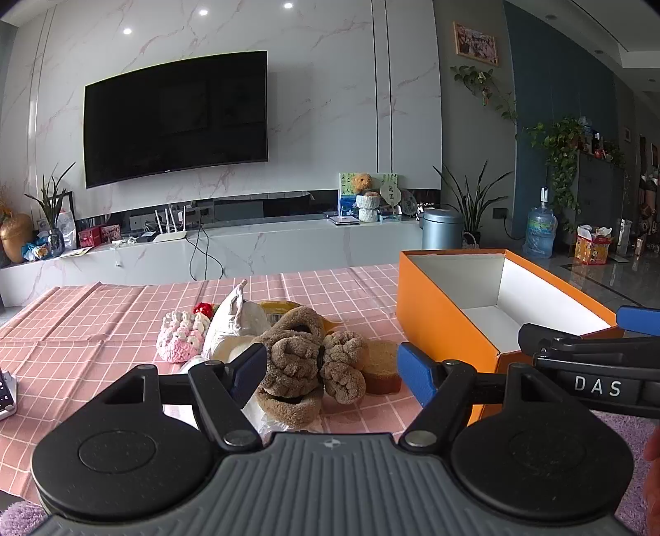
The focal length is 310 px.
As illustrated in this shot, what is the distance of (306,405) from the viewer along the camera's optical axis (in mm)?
276

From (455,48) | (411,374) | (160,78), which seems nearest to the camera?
(411,374)

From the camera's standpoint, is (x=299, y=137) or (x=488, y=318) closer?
(x=488, y=318)

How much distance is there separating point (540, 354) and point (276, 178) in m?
1.818

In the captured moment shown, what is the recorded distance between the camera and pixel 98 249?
1.472 m

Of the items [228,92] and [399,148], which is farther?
[399,148]

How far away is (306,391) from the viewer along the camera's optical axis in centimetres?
29.0

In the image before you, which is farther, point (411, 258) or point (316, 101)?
point (316, 101)

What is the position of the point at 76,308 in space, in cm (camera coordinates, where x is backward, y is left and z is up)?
(-53.2, 59.6, -7.7)

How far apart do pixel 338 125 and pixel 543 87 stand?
198.3cm

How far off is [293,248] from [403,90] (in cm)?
126.1

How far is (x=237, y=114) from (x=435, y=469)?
180.7 cm

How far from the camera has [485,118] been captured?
74.56 inches

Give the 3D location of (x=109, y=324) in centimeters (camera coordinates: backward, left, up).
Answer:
(-47.6, 42.8, -9.4)

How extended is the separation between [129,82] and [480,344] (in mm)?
2061

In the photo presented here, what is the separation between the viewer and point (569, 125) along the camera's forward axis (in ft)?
5.946

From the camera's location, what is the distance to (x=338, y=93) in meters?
1.658

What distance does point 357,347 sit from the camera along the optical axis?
30.7 cm

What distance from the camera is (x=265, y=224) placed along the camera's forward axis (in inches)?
70.18

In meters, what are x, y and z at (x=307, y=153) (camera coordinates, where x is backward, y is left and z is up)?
(-1.755, 0.145, 0.736)

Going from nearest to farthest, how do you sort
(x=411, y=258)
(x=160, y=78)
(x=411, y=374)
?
(x=411, y=374), (x=411, y=258), (x=160, y=78)

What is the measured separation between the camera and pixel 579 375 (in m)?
0.100

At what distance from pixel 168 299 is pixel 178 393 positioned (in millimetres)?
585
